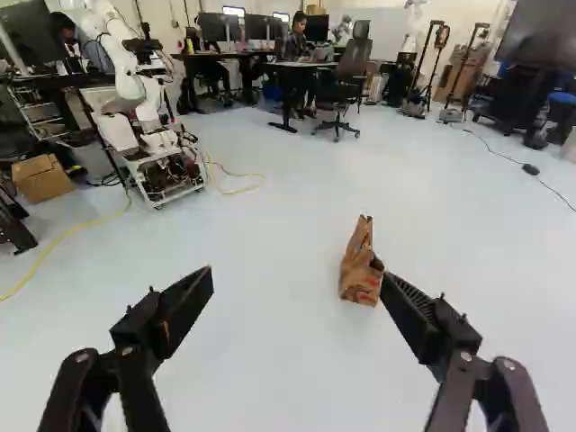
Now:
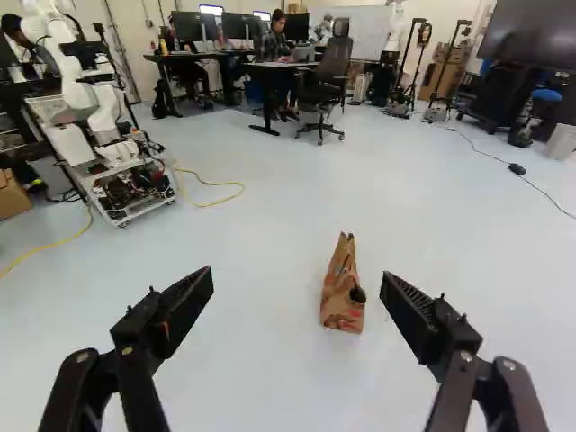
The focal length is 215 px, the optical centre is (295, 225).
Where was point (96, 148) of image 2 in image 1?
[142, 135]
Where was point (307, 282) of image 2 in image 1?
[326, 262]
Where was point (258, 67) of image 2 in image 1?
[279, 66]
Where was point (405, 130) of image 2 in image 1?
[420, 129]
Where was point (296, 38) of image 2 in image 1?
[315, 39]
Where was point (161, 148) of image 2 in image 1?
[195, 138]
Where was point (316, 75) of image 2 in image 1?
[335, 74]
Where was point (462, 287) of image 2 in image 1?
[471, 273]
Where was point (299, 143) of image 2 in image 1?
[316, 140]
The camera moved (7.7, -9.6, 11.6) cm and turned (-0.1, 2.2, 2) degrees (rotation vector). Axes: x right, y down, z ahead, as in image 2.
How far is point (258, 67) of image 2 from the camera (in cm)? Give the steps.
Same point in image 1: (279, 66)
Lens distortion: small
With the camera's turn undone = (279, 66) rotated by (0.1, -2.2, -2) degrees = (265, 66)
Parallax in x = 265 - 258 = 7 px, too small to triangulate
Depth by eye ~ 219.7 cm
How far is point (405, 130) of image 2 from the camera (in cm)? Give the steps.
Same point in image 1: (420, 129)
Lens distortion: small
With the camera's turn undone = (420, 129) rotated by (0.1, -2.2, -2) degrees = (406, 126)
Parallax in y = 126 - 130 = -4 px, too small to triangulate
Depth by eye ~ 327.9 cm
